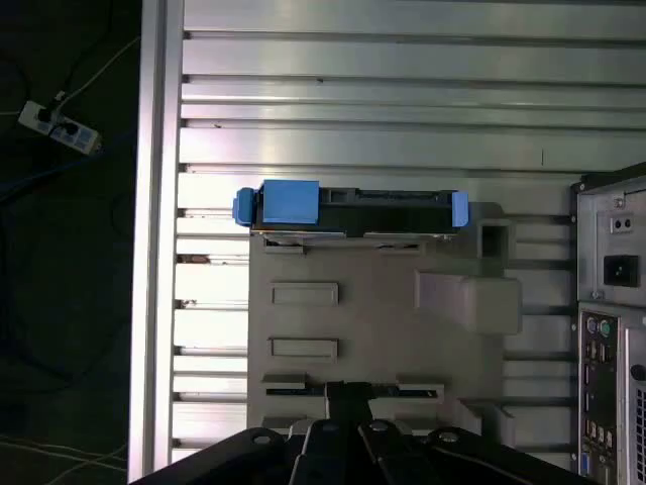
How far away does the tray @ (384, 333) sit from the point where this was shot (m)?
0.336 metres

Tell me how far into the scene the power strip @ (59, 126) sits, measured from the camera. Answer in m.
1.142 metres

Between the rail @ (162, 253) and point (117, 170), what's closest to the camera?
The rail @ (162, 253)

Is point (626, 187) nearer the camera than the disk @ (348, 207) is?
No

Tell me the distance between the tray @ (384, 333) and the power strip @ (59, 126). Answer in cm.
121.5 centimetres

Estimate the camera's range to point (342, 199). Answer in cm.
19.3 centimetres

